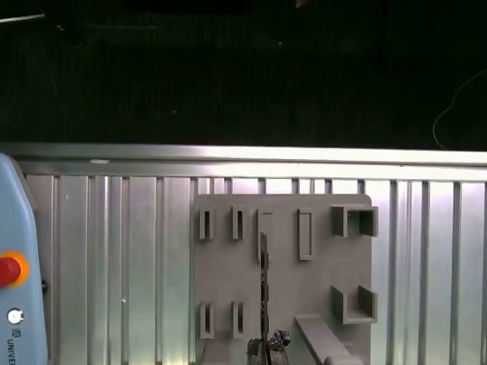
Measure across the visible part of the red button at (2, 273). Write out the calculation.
True size ~ 2.9 cm
Opposite edges: (1, 257), (4, 286)
Size in pixels = sqrt((4 - 1)**2 + (286 - 257)**2) = 29 px
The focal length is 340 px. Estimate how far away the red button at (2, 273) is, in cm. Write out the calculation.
Depth = focal length * true size / size in pixels = 340 * 2.9 / 29 = 34.0 cm
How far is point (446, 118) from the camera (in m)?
1.22
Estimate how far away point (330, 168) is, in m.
0.41
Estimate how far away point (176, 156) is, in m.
0.40
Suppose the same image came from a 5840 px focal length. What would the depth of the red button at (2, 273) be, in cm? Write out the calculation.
Depth = focal length * true size / size in pixels = 5840 * 2.9 / 29 = 584.0 cm
